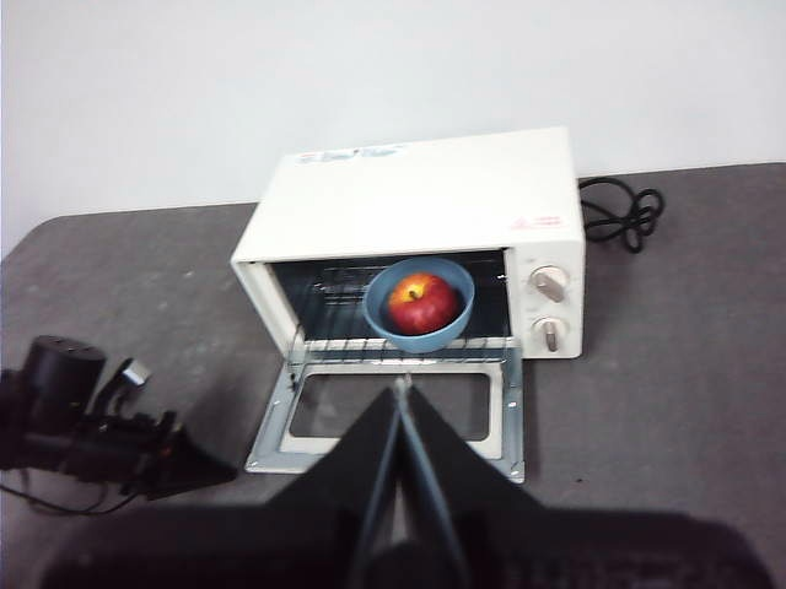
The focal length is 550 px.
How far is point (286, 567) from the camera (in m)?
0.05
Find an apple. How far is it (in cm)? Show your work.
Pixel: (421, 303)
Edge pixels: (393, 323), (450, 284)
Span in pixels = √((450 - 393)² + (323 - 284)²) = 69 px
Real span ≈ 7.2 cm
Depth = focal length × real span / span in pixels = 550 × 7.2 / 69 = 57.4 cm
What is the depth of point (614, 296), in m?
0.72
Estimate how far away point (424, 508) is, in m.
0.10
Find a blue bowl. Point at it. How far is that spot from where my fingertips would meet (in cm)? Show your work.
Where the fingertips would meet: pixel (402, 399), depth ≈ 13.4 cm
Blue bowl: pixel (448, 270), depth ≈ 58.3 cm
Forward = object depth - fingertip depth = 58.3 - 13.4 = 44.9 cm
Right of the fingertips ≈ 4.9 cm
Down from the fingertips ≈ -4.9 cm
Straight-line distance = √(forward² + right² + down²) = √(44.9² + 4.9² + (-4.9)²) = 45.4 cm
